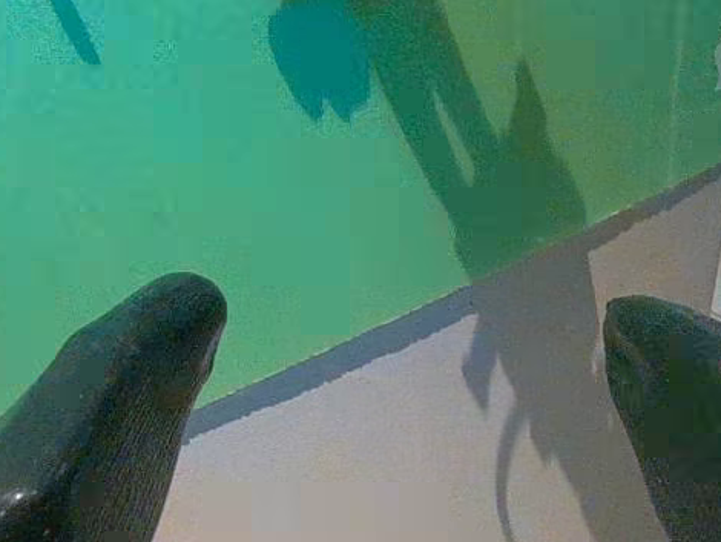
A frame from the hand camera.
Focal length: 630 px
The spot at (645, 83) farther than the spot at (177, 284) by in cm? Answer in JSON.
Answer: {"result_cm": 27.7}
Depth to the spot at (411, 171), please. (in cm) Answer in JSON.
Answer: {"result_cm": 32.4}
From the camera, how far is the spot at (408, 447) in cm? Answer in JSON.
Answer: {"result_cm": 43.7}
is the spot at (51, 77) more distant from the lens than the spot at (295, 109)
Answer in JSON.
Answer: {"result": false}
Find the depth of the spot at (418, 183). (in cm) Answer in JSON.
Answer: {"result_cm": 32.8}
